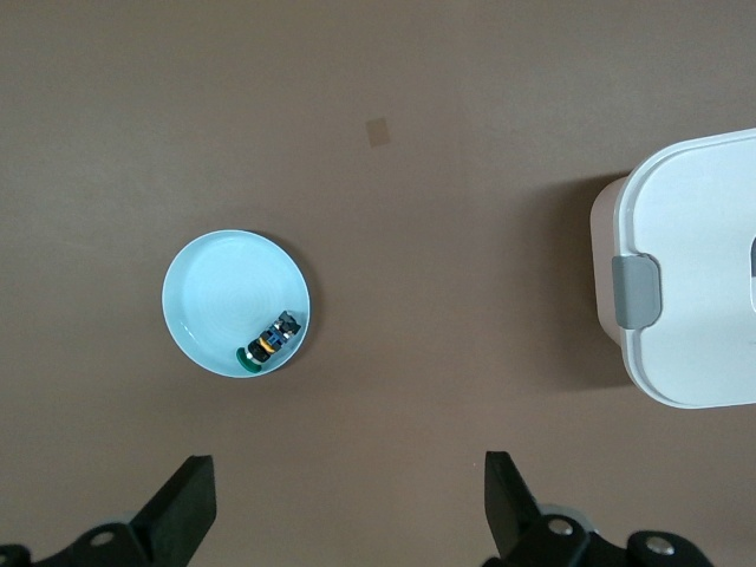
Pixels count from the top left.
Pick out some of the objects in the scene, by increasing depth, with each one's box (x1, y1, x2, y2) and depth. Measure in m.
white plastic storage box: [591, 129, 756, 408]; 0.383 m
small toy figure: [236, 311, 301, 373]; 0.551 m
light blue plate: [162, 230, 311, 378]; 0.572 m

